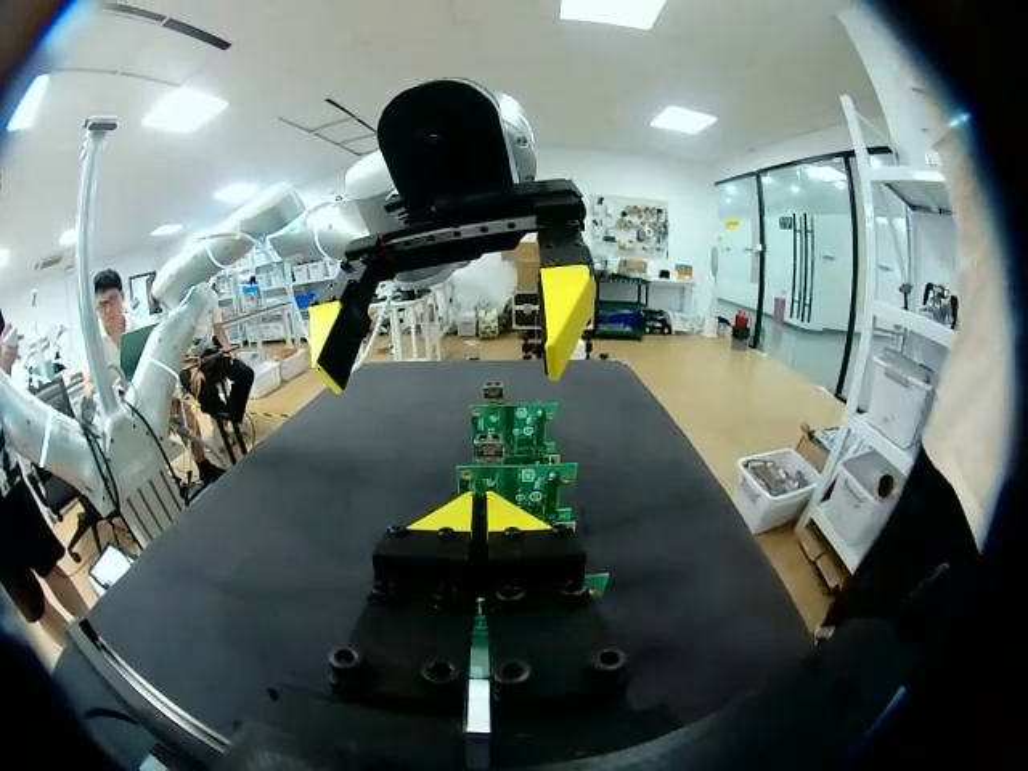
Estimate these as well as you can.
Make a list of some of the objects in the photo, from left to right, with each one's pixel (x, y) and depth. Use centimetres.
1. white storage box: [267, 379], 267.1 cm
2. white storage box: [296, 363], 308.5 cm
3. white storage box: [466, 323], 405.7 cm
4. green circuit board: [516, 432], 25.2 cm
5. cardboard box: [526, 259], 382.8 cm
6. green circuit board: [537, 489], 18.0 cm
7. cardboard box: [627, 267], 399.0 cm
8. glass door: [738, 270], 340.1 cm

